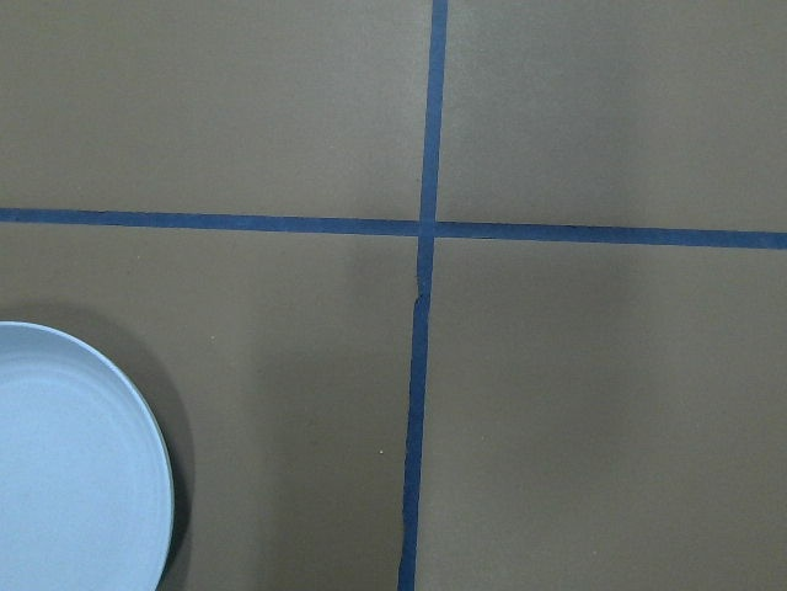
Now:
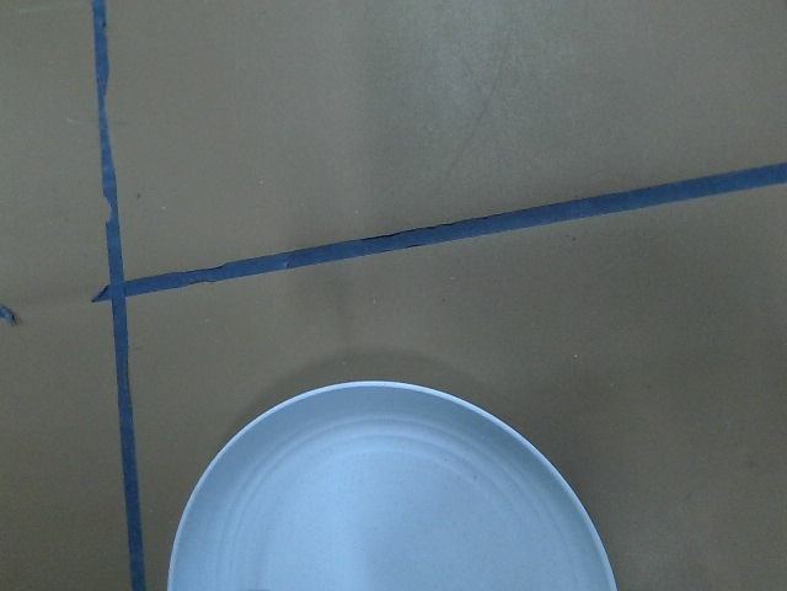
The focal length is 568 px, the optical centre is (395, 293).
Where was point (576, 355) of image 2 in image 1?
[214, 336]
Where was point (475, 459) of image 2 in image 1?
[117, 404]
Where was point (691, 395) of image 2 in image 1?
[288, 384]
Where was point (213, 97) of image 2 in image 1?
out of view
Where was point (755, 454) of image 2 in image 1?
[321, 437]
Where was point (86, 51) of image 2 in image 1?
out of view
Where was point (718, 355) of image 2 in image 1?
[314, 357]
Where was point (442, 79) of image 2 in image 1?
[167, 94]
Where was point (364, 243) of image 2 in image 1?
[77, 213]
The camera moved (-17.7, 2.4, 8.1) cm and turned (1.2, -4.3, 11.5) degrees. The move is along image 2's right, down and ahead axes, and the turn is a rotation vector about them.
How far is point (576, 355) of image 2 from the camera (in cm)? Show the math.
In image 1: (214, 336)
Lens distortion: small
With the camera's turn undone = (214, 336) rotated by (-1.2, 4.3, -11.5) degrees = (272, 377)
Shift in x = 272 - 576 = -304 px
Pixels from centre = 272 - 395 = -123 px
Depth = (focal length · move right - pixels from centre · move ahead) / shift = (568 · (-17.7) - (-123) · 8.1) / (-304) = (-10053.6 - (-996.3)) / (-304) = -9057.3 / (-304) = 29.8 cm
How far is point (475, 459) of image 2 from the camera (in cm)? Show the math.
In image 1: (117, 404)
Lens distortion: small
With the camera's turn undone = (117, 404) rotated by (-1.2, 4.3, -11.5) degrees = (194, 460)
Shift in x = 194 - 475 = -281 px
Pixels from centre = 194 - 395 = -201 px
Depth = (focal length · move right - pixels from centre · move ahead) / shift = (568 · (-17.7) - (-201) · 8.1) / (-281) = (-10053.6 - (-1628.1)) / (-281) = -8425.5 / (-281) = 30.0 cm
